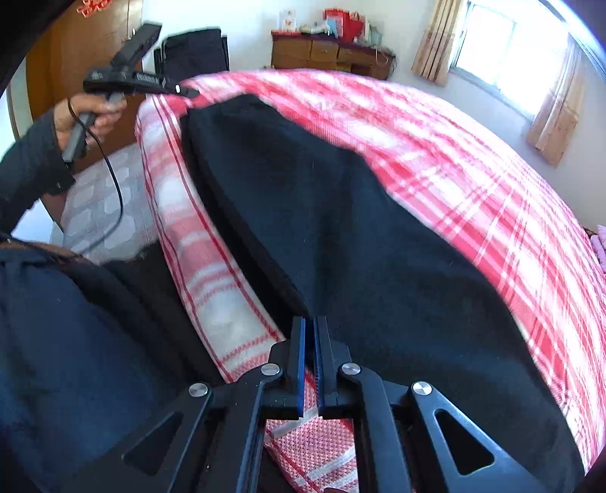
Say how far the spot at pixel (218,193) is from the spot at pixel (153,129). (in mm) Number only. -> 253
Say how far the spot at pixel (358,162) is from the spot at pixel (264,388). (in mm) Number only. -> 231
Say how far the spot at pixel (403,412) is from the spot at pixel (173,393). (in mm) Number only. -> 158
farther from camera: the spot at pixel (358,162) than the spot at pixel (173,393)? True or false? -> true
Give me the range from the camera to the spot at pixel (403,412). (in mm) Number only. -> 60
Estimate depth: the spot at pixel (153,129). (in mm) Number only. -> 279
